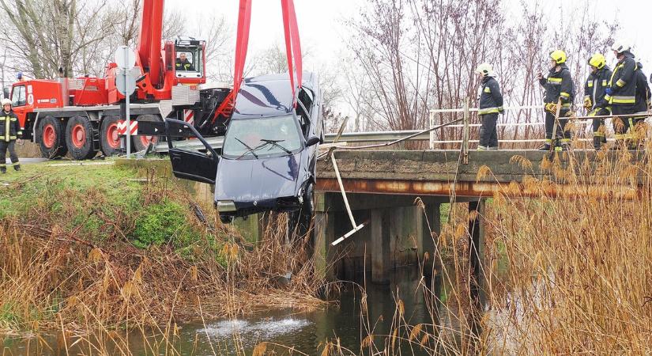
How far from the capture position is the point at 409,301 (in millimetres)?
15266

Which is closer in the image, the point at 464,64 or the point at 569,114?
the point at 569,114

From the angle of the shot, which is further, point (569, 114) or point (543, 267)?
point (569, 114)

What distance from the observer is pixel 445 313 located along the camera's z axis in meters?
14.0

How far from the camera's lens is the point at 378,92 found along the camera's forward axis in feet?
71.8

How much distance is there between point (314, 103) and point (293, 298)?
12.1ft

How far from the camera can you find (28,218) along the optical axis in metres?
13.1

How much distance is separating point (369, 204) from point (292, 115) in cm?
491

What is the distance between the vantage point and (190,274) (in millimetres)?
13836

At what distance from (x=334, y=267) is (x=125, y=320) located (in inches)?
209

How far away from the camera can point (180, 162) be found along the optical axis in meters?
11.1

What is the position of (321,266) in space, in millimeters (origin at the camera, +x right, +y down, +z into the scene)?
(-95, 1768, 15203)

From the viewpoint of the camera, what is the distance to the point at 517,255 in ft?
21.1

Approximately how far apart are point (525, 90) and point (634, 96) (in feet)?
29.6

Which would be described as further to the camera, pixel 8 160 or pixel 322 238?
pixel 8 160

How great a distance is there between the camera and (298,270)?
49.2ft

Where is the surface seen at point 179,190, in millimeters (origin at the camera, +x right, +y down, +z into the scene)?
(-3024, 253, 15672)

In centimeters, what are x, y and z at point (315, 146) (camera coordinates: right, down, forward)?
(-16, -50, 1216)

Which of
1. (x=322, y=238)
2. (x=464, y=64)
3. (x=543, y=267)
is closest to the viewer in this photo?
(x=543, y=267)

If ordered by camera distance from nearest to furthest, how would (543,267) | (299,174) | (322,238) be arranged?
1. (543,267)
2. (299,174)
3. (322,238)

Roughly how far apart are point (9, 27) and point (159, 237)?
2434 cm

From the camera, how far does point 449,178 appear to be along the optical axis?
11.8m

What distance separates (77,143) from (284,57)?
2902cm
